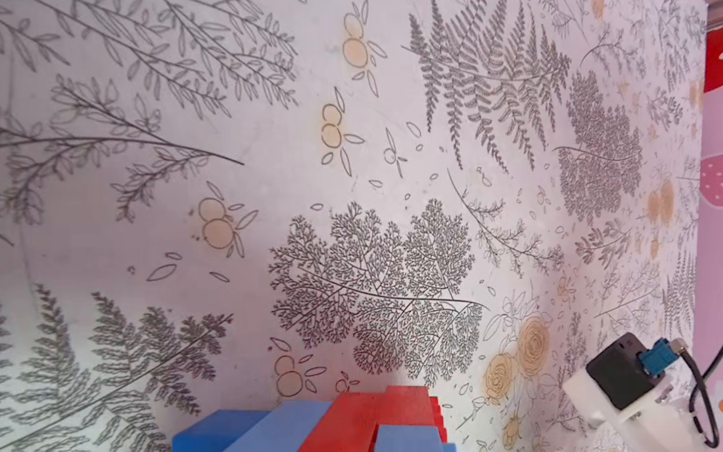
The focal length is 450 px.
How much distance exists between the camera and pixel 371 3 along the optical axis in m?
0.219

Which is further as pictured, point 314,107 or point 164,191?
point 314,107

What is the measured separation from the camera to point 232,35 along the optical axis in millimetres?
179

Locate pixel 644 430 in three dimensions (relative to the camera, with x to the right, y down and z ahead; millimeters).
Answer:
(150, 101, 206)

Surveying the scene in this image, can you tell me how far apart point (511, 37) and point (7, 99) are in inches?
9.79

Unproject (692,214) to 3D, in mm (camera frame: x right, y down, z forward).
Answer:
(400, -15, 494)

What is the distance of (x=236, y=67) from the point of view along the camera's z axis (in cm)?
17.9

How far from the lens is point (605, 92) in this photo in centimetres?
36.2

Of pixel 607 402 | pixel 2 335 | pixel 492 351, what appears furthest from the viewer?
pixel 492 351

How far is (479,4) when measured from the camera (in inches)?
10.52

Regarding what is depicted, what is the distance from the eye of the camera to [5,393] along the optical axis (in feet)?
0.433

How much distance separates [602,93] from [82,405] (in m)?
0.384

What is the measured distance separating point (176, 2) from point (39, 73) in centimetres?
4.7

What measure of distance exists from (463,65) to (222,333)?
183mm

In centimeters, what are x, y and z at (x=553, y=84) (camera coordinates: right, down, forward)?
(13.5, -9.1, 31.3)

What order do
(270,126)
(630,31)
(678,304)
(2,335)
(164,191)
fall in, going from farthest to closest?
(678,304) → (630,31) → (270,126) → (164,191) → (2,335)

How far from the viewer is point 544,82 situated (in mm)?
307

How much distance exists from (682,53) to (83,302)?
1.886 ft

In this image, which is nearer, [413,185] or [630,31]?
[413,185]

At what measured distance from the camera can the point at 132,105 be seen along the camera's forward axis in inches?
6.23

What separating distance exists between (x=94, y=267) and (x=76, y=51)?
0.192 feet

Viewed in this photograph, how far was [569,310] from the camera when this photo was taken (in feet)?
1.027

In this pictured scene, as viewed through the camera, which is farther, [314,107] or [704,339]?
[704,339]
